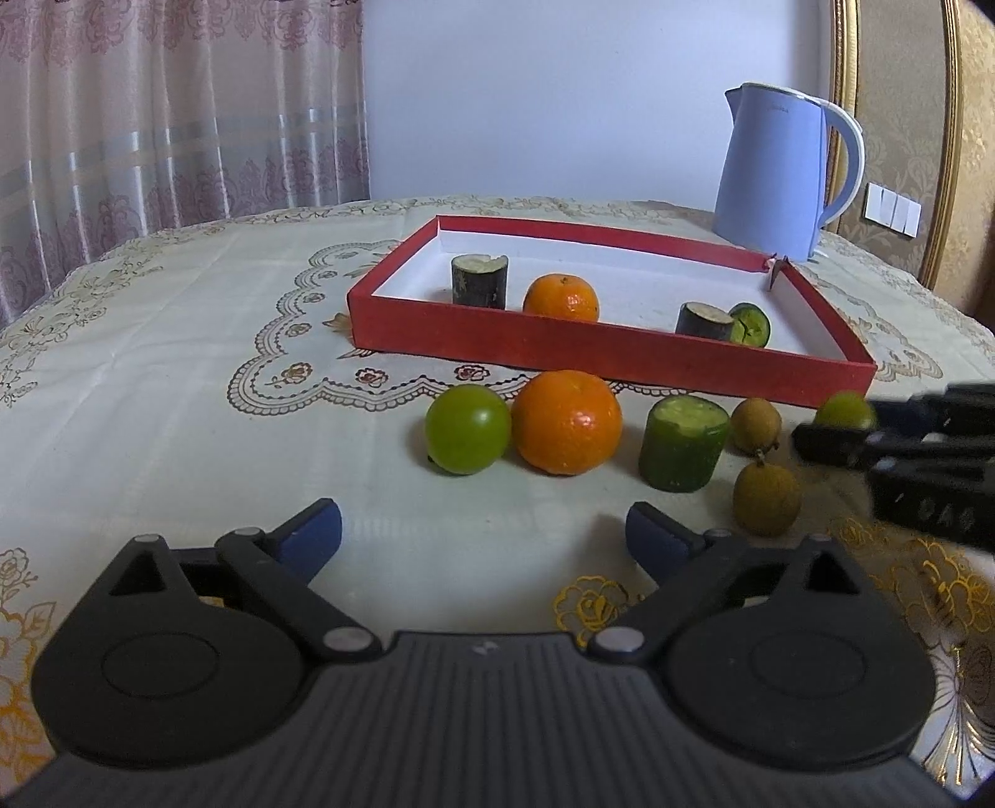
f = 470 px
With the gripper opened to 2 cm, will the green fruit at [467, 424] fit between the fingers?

nope

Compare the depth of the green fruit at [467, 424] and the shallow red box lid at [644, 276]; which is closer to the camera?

I'd say the green fruit.

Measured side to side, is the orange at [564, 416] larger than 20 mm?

yep

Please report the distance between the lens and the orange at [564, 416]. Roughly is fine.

17 cm or so.

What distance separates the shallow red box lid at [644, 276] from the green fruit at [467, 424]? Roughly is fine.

I'd say 27 cm.

